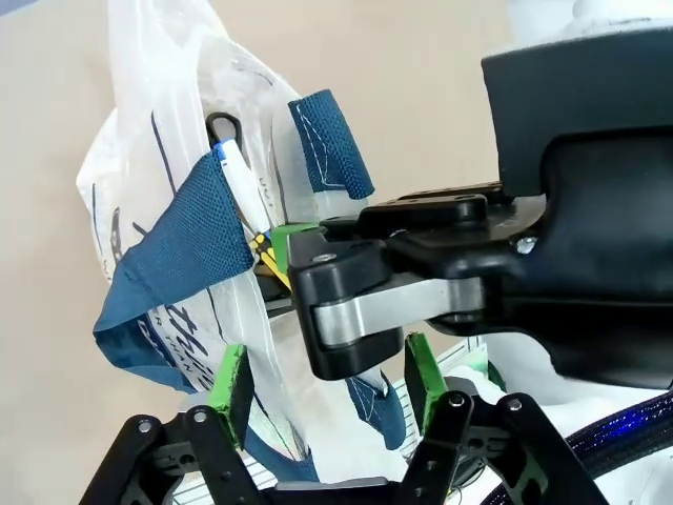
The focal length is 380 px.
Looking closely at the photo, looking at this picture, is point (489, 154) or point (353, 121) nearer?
point (353, 121)

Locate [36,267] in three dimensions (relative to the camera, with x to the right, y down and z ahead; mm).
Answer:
(-300, 10, 298)

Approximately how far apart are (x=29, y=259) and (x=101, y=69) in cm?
20.1

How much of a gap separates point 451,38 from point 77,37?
484 millimetres

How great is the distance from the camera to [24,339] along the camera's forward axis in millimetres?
299

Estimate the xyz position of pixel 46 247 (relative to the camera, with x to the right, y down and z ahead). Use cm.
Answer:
(-28.6, -1.0, 30.1)

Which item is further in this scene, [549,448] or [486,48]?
[486,48]

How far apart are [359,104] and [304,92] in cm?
7.1

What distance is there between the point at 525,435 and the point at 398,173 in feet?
1.375

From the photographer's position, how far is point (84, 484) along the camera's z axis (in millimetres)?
341

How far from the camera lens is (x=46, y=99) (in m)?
0.274

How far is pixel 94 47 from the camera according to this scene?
0.284 m

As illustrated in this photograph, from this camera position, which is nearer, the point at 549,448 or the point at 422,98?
the point at 549,448

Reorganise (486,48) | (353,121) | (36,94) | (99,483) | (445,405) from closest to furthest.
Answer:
(99,483)
(445,405)
(36,94)
(353,121)
(486,48)

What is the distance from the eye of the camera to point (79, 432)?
337 millimetres

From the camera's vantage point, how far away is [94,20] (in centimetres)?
27.6

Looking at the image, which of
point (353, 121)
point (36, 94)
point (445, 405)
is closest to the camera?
point (445, 405)

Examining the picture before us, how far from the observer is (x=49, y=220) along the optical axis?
0.299m

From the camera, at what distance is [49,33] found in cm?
25.6

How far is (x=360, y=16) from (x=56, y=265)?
0.445 m

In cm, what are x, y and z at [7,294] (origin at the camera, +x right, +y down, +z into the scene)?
(-33.6, 3.7, 28.5)

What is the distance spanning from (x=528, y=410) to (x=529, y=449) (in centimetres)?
1.5

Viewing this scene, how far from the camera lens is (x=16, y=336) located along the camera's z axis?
0.294 meters
